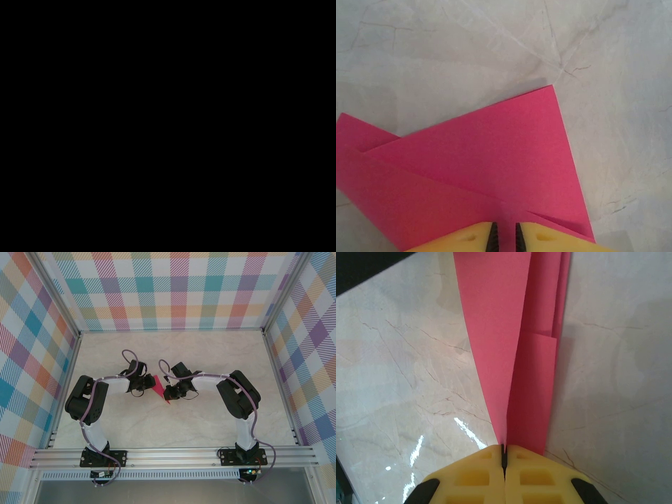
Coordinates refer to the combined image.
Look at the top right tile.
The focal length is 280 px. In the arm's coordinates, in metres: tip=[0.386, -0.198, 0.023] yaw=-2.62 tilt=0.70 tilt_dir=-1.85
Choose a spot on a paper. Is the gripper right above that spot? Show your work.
Paper: at (486, 150)
Going straight down, the gripper lands at: (503, 234)
Error right in the image ~ -0.008 m
Error up in the image ~ 0.029 m
Image right, in the arm's axes = (cos(yaw), sin(yaw)) = (cos(-2.62), sin(-2.62)) = (-0.867, -0.498)
Image up, in the arm's axes = (-sin(yaw), cos(yaw)) = (0.498, -0.867)
Move = error right * image right + error up * image up = -0.008 * (-0.867, -0.498) + 0.029 * (0.498, -0.867) = (0.021, -0.021) m
Target = tip + move = (0.386, -0.198) + (0.021, -0.021) = (0.407, -0.219) m
Length of the move = sqrt(0.021**2 + (-0.021)**2) = 0.030 m
Lined up (within 0.02 m)? 0.030 >= 0.02, so no
